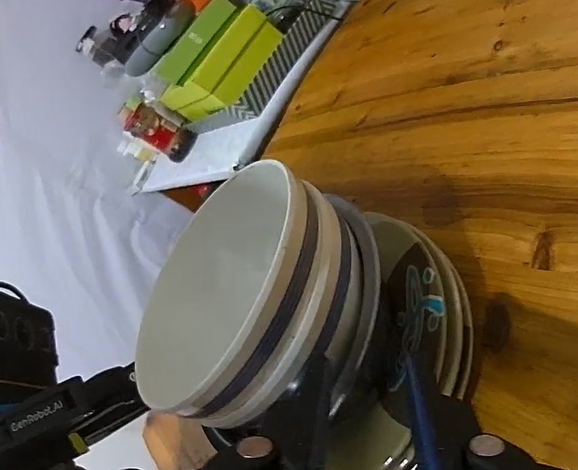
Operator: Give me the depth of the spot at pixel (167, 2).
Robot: 562 millimetres
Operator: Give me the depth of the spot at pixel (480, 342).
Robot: 163 millimetres
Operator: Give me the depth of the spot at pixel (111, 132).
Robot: 1080 millimetres
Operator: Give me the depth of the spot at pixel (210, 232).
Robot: 205 millimetres
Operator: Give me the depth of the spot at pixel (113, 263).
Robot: 1127 millimetres
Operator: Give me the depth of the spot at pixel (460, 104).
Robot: 246 millimetres
